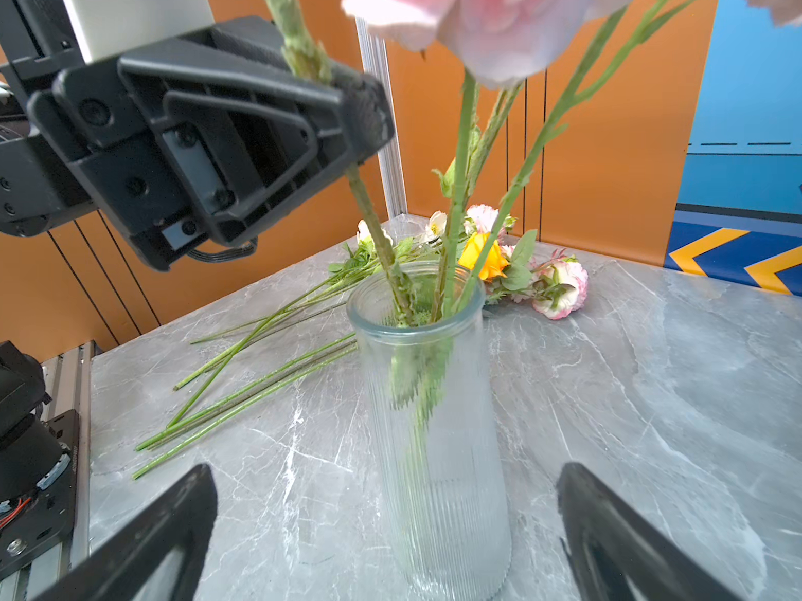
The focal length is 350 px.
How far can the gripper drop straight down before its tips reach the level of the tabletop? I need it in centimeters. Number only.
19.7

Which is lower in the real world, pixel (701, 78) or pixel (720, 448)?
pixel (720, 448)

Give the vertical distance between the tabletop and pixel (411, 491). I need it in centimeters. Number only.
10.2

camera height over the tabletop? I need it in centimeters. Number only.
28.4

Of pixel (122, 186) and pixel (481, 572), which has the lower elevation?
pixel (481, 572)

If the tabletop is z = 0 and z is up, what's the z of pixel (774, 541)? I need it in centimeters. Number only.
0.0

